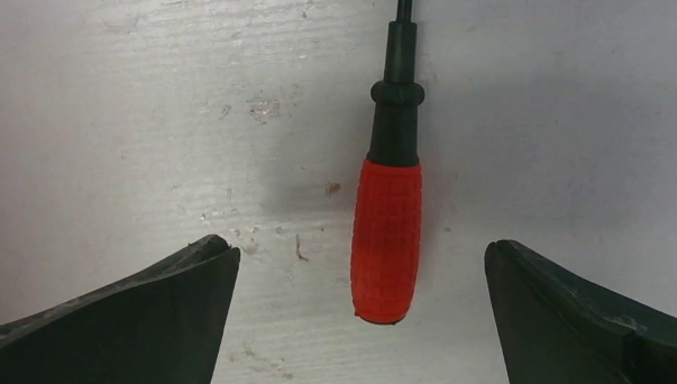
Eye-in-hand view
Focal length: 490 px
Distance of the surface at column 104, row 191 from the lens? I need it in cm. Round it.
The depth is 18 cm.

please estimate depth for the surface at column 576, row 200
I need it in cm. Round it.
I'd estimate 16 cm.

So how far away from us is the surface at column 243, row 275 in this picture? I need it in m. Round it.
0.19 m.

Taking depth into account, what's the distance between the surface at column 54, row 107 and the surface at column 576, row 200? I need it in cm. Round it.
That's roughly 18 cm.

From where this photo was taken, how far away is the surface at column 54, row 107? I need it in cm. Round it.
Close to 17 cm.

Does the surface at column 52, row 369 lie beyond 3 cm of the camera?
Yes

